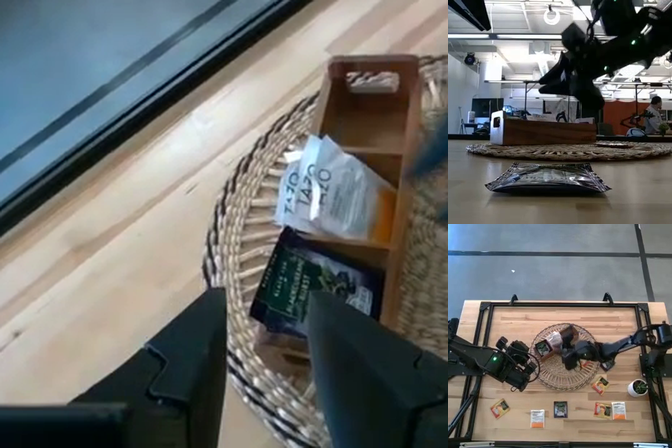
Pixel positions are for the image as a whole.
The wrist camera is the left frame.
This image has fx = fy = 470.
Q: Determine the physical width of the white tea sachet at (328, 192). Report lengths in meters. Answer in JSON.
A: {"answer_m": 0.070}
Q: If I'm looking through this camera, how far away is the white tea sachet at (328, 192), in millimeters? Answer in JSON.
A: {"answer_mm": 301}
